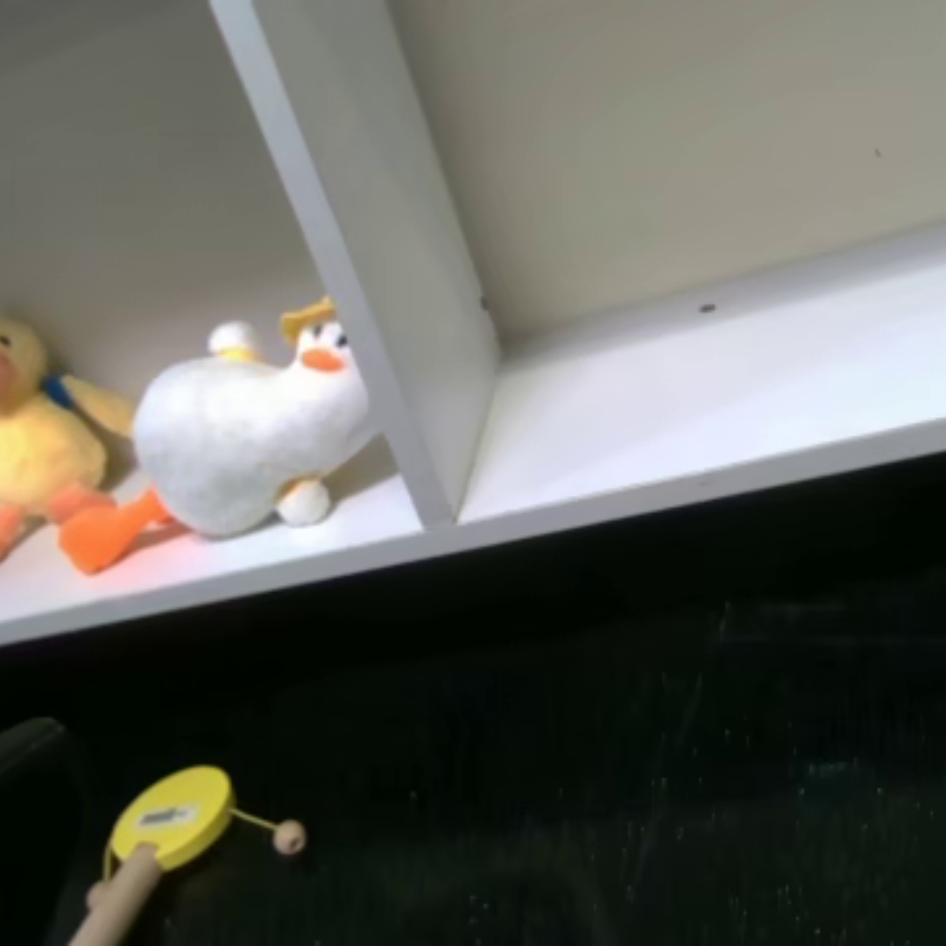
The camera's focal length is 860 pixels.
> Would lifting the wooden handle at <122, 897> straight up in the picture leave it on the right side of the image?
No.
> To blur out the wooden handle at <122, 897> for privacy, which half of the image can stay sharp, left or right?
Right.
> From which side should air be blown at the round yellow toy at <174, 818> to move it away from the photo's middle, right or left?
Right.
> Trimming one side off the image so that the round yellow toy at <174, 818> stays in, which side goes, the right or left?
Right.
